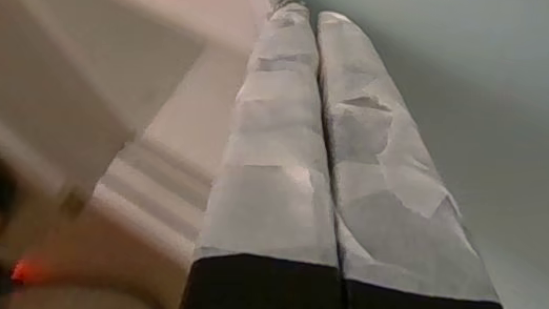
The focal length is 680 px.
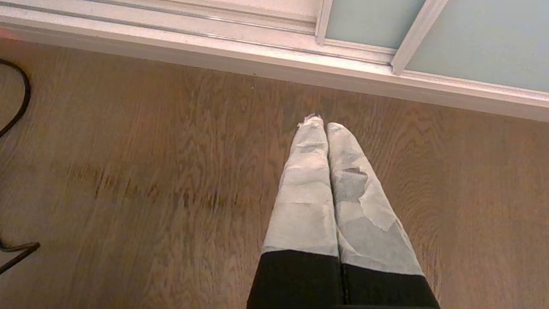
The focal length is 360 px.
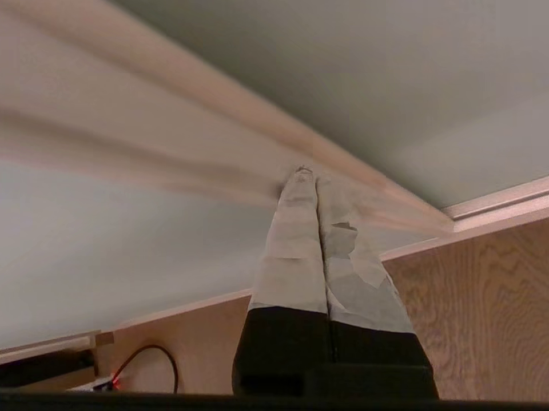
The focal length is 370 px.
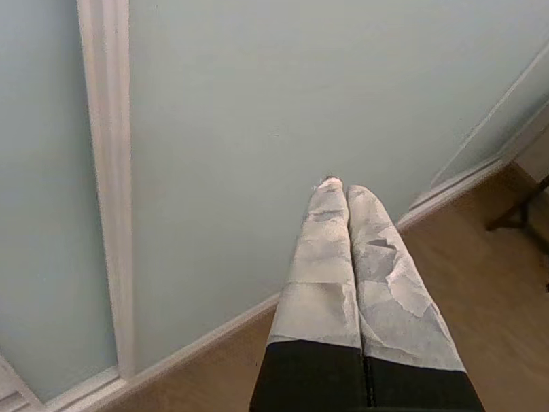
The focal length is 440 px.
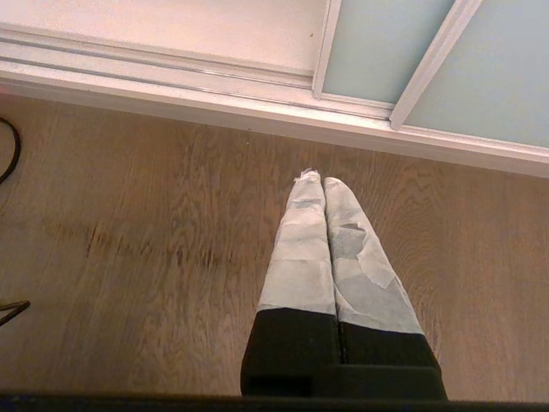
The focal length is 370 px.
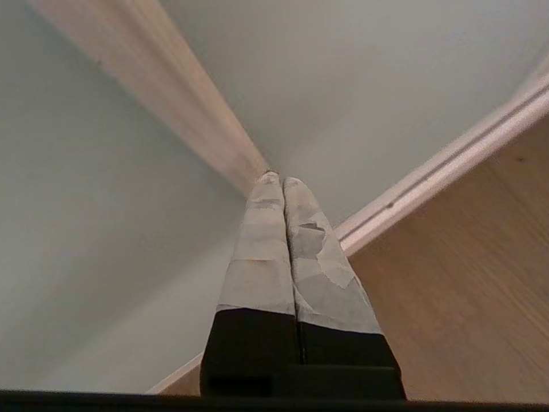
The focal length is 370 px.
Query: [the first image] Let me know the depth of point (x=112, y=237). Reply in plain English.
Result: Depth: 102.7 centimeters.
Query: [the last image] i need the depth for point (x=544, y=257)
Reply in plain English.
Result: 80.0 centimeters from the camera.
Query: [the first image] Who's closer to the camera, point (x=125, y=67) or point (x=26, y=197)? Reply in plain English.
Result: Point (x=125, y=67), I think.
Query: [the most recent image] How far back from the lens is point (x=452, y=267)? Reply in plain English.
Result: It's about 82.4 centimeters away.
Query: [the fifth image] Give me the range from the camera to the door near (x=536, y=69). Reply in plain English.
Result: Close to 52.7 centimeters.
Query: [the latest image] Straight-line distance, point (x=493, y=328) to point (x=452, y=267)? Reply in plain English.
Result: It's about 13.9 centimeters.
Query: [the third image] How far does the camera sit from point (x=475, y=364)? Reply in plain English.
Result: I'd estimate 65.5 centimeters.
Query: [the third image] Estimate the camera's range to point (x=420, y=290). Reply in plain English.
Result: That's 71.6 centimeters.
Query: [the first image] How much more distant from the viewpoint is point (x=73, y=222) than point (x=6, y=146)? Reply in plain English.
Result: Close to 19.1 centimeters.
